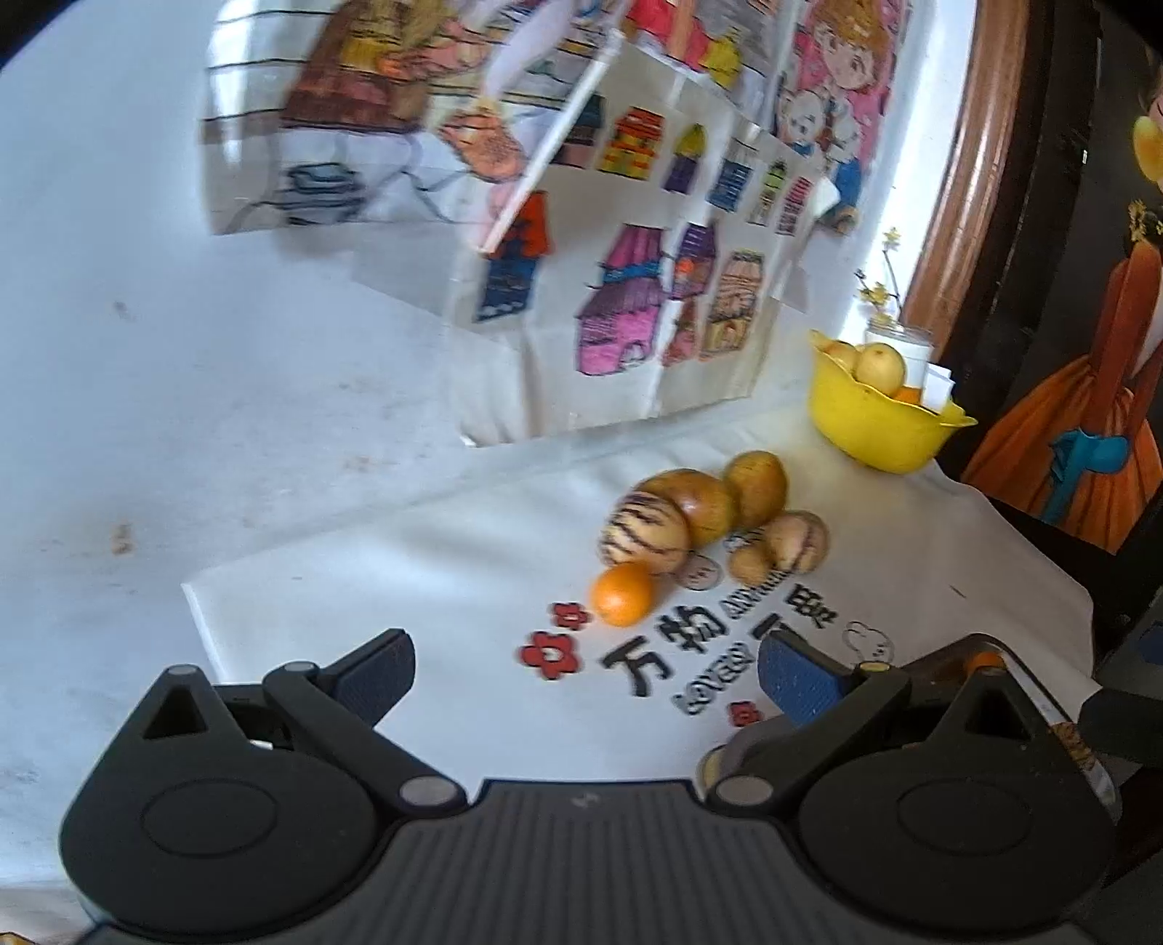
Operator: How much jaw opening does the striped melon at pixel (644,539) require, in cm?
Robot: About 5.3 centimeters.
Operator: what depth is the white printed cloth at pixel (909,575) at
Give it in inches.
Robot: About 15.8 inches.
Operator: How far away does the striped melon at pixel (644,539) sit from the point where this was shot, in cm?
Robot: About 30.0 centimeters.
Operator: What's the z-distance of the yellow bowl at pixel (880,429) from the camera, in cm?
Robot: About 50.2 centimeters.
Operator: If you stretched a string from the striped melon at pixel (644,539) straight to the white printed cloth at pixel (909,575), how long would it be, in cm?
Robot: About 27.0 centimeters.
